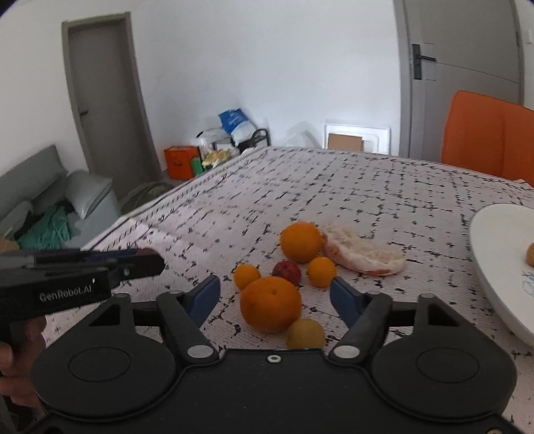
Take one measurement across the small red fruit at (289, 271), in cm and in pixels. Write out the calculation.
Real size ~ 2.3 cm
Opposite edges: (275, 265), (301, 277)
Size in the image = sqrt((301 - 275)**2 + (277 - 265)**2) = 29 px
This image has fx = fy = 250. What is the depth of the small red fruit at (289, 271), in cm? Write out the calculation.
Depth = focal length * real size / size in the image = 250 * 2.3 / 29 = 19.8 cm
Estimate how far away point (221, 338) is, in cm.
16.8
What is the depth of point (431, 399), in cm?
3.4
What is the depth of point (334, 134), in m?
1.623
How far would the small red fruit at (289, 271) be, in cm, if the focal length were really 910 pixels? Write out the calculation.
Depth = focal length * real size / size in the image = 910 * 2.3 / 29 = 72.2 cm
